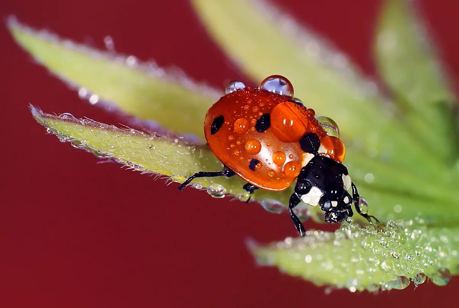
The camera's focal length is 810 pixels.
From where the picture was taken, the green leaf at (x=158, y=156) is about 3.0 centimeters away.
